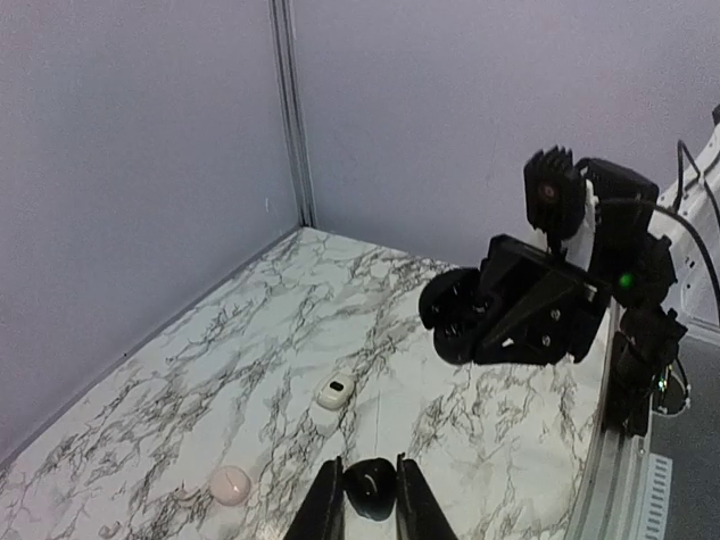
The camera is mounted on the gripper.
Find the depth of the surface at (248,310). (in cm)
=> Somewhere near 67.5 centimetres.
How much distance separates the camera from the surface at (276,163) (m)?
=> Close to 0.844 metres.
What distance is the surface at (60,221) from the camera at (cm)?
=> Roughly 46.7 centimetres.
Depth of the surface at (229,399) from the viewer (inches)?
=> 20.2 inches.
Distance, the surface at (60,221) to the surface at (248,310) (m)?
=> approx 0.365 metres
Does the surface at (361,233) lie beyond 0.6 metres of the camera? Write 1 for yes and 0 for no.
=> 1
